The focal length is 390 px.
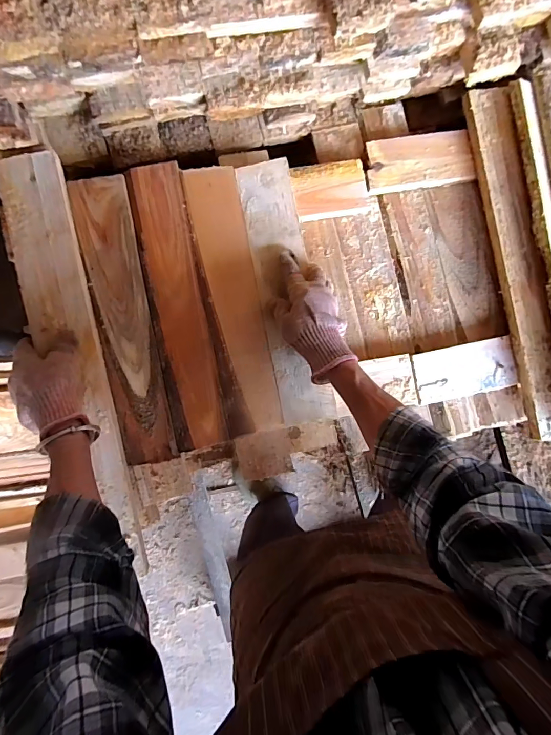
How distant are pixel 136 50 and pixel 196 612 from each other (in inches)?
50.69

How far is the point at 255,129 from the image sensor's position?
0.57 m

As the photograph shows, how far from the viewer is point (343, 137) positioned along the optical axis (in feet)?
1.90

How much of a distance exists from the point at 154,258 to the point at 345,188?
28.9 cm

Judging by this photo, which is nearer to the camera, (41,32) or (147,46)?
(41,32)

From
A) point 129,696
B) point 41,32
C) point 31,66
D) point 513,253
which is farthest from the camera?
point 513,253

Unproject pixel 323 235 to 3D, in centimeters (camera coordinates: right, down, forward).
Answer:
(7.0, -19.3, 57.1)

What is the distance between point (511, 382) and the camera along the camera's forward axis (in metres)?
0.57

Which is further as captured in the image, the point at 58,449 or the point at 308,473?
the point at 308,473

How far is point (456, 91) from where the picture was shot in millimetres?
599

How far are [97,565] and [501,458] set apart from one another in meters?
1.23

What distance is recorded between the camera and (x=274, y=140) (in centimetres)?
58.1

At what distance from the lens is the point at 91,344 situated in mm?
477

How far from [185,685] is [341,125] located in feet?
4.83

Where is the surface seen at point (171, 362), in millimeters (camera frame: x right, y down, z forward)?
(-134, -6, 506)

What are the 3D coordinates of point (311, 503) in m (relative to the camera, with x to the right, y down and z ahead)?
(0.110, 0.414, 1.199)

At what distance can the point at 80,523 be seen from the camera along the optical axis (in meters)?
0.34

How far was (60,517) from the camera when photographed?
0.34 meters

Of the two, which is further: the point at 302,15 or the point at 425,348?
the point at 425,348

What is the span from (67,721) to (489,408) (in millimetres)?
588

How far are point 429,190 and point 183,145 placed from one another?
14.59 inches

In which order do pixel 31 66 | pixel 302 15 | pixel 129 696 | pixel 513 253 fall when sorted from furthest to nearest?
pixel 513 253, pixel 302 15, pixel 31 66, pixel 129 696

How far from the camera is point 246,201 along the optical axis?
20.59 inches
